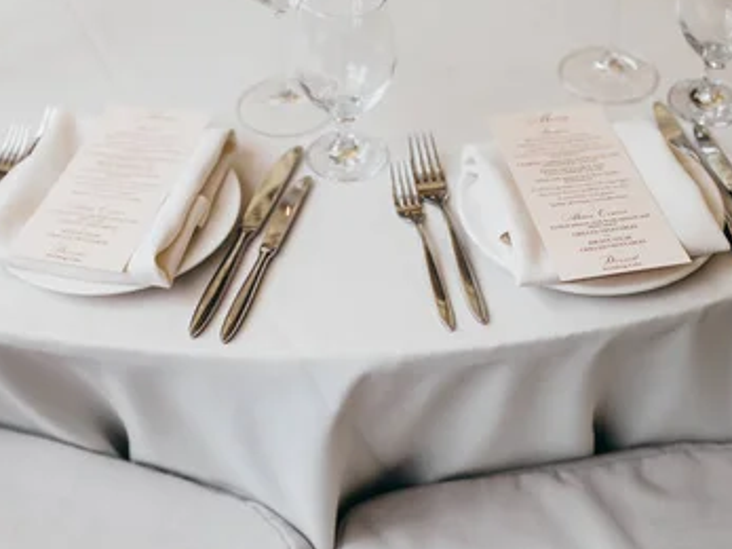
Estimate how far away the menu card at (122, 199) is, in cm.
89.3
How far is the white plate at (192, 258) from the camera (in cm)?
84.6
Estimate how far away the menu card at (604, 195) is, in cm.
84.3
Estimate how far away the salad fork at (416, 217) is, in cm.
85.9
